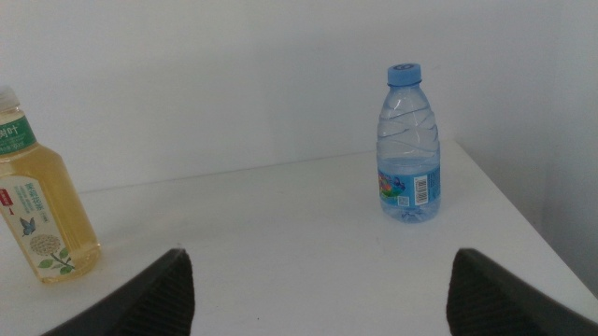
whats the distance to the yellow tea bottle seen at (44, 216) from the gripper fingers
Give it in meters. about 0.406 meters
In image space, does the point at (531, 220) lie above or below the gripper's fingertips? above
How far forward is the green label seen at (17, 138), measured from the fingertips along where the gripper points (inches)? about 11.2 inches
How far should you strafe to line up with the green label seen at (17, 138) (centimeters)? left 27.4 centimeters
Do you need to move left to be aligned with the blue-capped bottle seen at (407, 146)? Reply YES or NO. NO
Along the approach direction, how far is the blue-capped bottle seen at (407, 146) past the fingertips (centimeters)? about 29.5 centimeters
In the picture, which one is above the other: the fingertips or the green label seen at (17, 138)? the green label seen at (17, 138)
